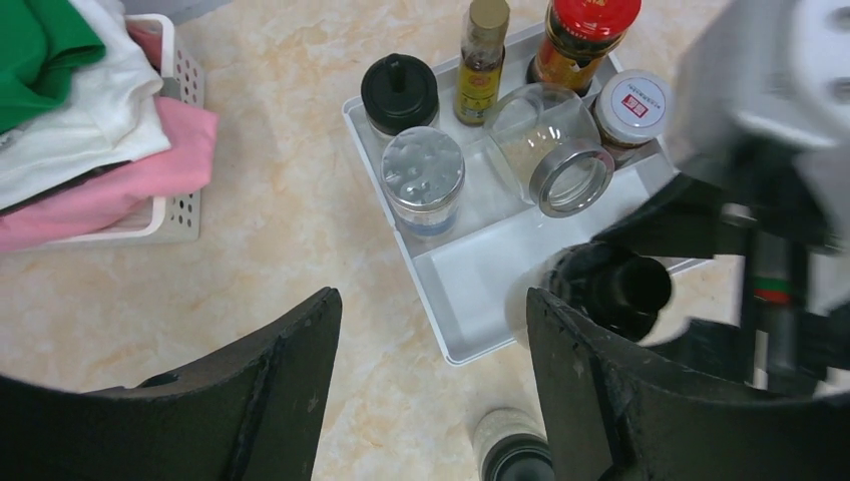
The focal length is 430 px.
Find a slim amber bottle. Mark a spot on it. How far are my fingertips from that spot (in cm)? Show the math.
Where the fingertips would meet: at (432, 296), depth ≈ 14.9 cm
Slim amber bottle: at (482, 45), depth ≈ 32.8 cm
Ahead = object depth − fingertip depth = 32.8 − 14.9 = 17.9 cm
Right of the fingertips ≈ 3.8 cm
Down from the fingertips ≈ -16.8 cm
Total distance = √(ahead² + right² + down²) = √(17.9² + 3.8² + (-16.8)²) = 24.8 cm
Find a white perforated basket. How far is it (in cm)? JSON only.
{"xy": [166, 220], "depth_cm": 38.0}
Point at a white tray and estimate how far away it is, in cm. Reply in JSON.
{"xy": [464, 266], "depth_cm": 43.3}
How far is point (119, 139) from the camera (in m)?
0.337
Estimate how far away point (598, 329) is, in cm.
10.5
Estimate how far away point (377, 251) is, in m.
0.441
